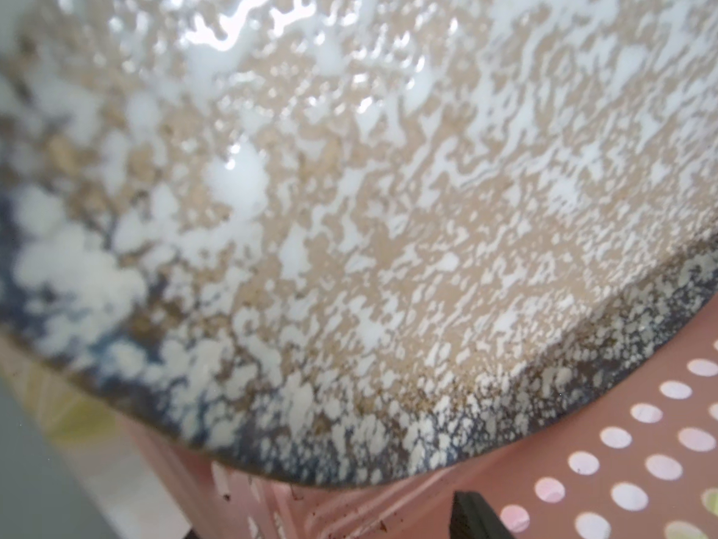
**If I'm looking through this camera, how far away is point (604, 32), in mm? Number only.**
87

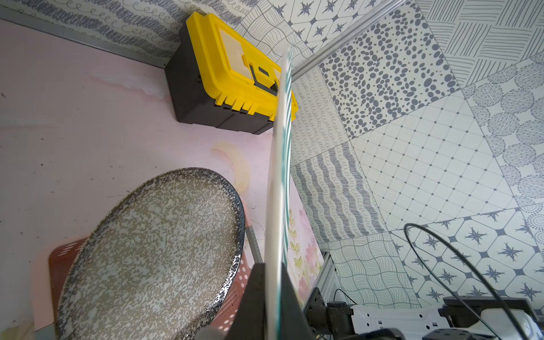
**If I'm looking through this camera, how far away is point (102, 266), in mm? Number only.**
208

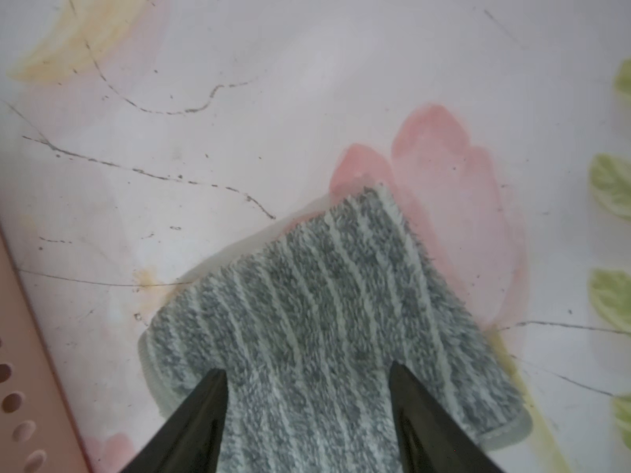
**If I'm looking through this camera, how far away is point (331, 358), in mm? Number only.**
122

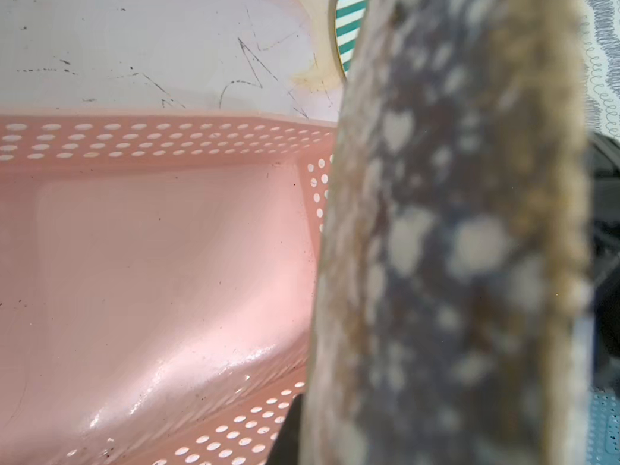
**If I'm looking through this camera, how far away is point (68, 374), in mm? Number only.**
276

